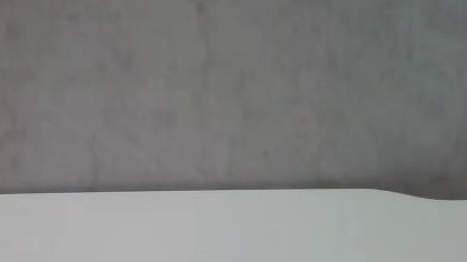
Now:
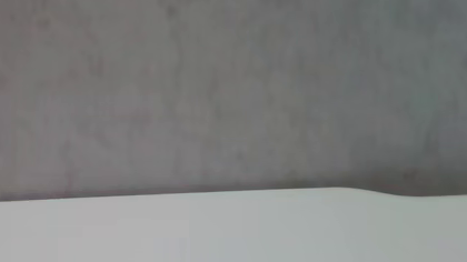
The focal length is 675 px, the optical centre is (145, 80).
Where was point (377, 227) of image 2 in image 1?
[403, 229]
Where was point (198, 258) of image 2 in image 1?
[221, 255]
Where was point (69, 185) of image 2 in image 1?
[93, 179]
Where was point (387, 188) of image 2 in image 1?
[413, 191]
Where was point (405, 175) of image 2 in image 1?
[432, 179]
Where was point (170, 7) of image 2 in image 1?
[198, 4]
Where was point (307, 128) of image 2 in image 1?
[333, 128]
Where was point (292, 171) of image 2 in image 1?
[317, 171]
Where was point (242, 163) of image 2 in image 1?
[267, 162]
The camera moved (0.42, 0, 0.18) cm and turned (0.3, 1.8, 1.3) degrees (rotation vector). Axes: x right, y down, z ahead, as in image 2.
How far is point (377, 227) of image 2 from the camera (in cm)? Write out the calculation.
In image 1: (403, 229)
Lens distortion: small
Without the rotation = (403, 229) rotated by (-0.3, -1.8, -1.3) degrees = (383, 225)
Disparity in x = 383 − 377 = 6 px, too small to triangulate
Estimated depth ≈ 47.7 cm
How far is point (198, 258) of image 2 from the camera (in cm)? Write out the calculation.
In image 1: (221, 255)
Lens distortion: small
Without the rotation = (221, 255) rotated by (-0.3, -1.8, -1.3) degrees = (204, 257)
Disparity in x = 204 − 198 = 6 px, too small to triangulate
Estimated depth ≈ 45.0 cm
